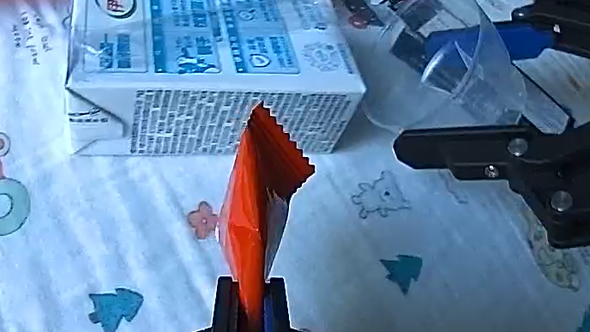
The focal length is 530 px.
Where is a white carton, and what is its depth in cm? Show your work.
Position in the image: (173, 57)
Opposite edges: (67, 60), (357, 71)
Size in pixels = √((357 − 67)² + (71 − 60)²) = 290 px
True size ≈ 10.3 cm
Depth = focal length × true size / size in pixels = 530 × 10.3 / 290 = 18.8 cm
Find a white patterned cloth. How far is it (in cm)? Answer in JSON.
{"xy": [454, 312], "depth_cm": 19.2}
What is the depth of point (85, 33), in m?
0.171
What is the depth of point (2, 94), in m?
0.198
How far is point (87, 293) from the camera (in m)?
0.164
